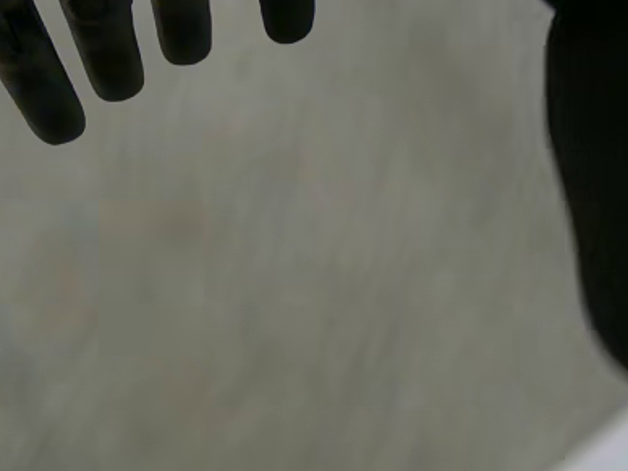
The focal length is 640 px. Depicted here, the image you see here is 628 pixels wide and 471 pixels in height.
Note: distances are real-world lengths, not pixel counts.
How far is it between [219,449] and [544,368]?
1.052ft

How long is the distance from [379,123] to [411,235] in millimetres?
109

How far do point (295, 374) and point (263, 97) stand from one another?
254mm

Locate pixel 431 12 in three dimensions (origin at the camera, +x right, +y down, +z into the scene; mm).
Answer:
(112, -212, 623)

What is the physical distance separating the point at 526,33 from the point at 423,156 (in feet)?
0.535

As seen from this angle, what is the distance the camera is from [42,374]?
54.0 cm

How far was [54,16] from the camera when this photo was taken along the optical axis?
22.28 inches

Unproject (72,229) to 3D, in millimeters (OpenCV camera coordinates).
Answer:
(-211, -5, 554)

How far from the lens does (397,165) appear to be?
0.605 metres

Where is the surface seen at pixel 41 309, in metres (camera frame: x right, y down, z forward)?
(-0.237, 0.065, 0.545)

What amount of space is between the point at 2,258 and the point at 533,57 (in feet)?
1.733

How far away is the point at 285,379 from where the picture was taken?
1.877 feet

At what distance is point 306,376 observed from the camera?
0.575 metres

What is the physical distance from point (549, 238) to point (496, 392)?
159 mm

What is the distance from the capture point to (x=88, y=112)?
0.566m

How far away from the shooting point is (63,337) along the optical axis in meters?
0.546

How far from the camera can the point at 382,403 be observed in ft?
1.917

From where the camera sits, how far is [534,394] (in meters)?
0.608
